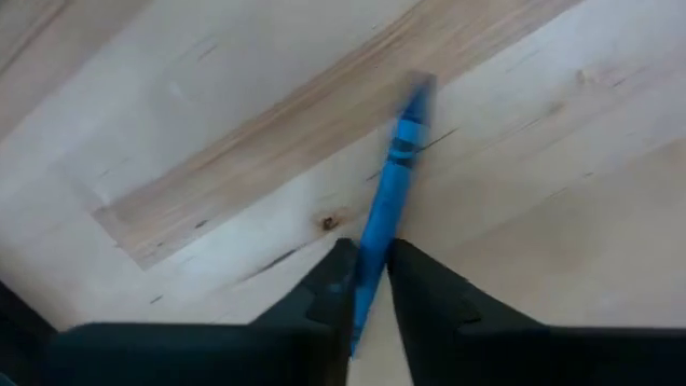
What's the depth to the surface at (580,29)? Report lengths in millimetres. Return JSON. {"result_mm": 75}
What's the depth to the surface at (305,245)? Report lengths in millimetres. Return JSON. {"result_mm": 103}
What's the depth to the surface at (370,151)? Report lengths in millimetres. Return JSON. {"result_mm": 89}
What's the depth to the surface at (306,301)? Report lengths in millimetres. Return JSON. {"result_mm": 65}
